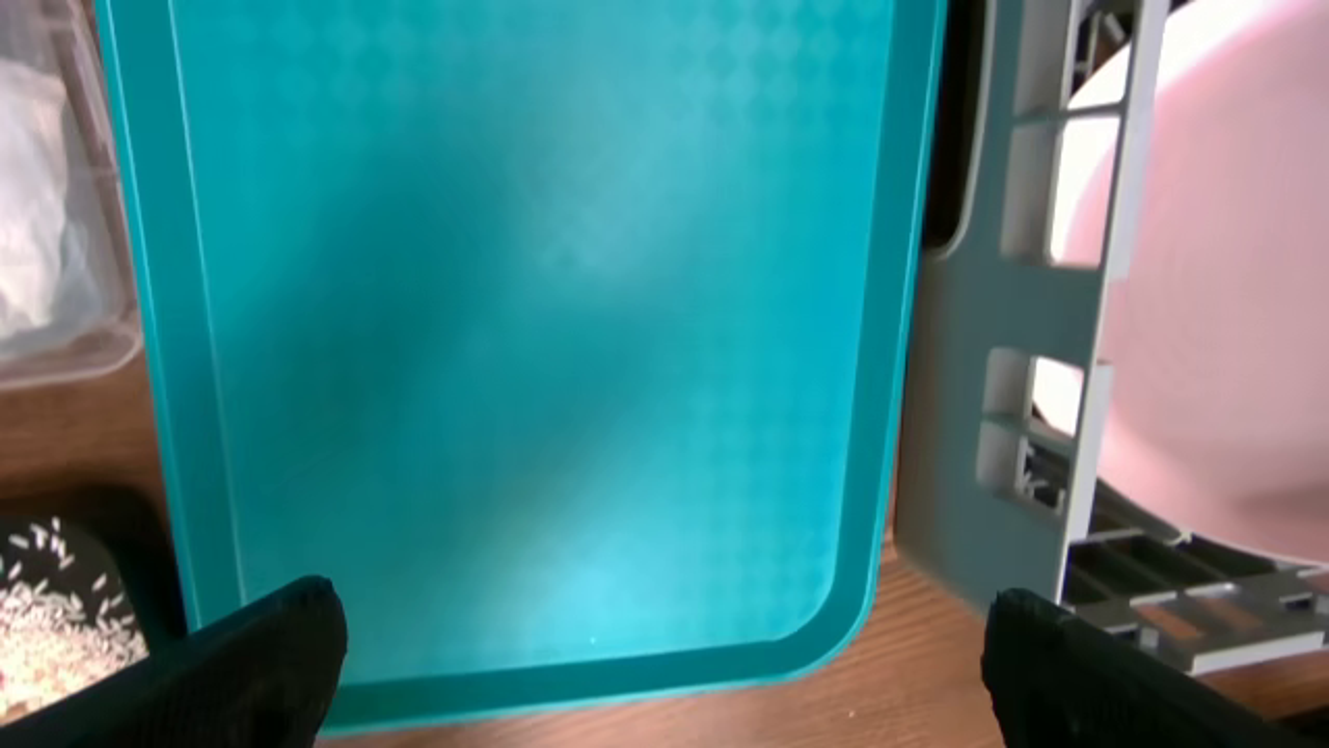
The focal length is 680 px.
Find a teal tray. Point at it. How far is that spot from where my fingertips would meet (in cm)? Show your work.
Where the fingertips would meet: at (661, 615), depth ≈ 9.5 cm
Teal tray: at (524, 221), depth ≈ 27.3 cm
Forward = object depth - fingertip depth = 27.3 - 9.5 = 17.8 cm
Right of the fingertips ≈ -5.7 cm
Down from the fingertips ≈ -9.7 cm
Total distance = √(forward² + right² + down²) = √(17.8² + (-5.7)² + (-9.7)²) = 21.1 cm
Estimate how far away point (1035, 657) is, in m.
0.084
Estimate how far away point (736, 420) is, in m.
0.315
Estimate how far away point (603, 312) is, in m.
0.289
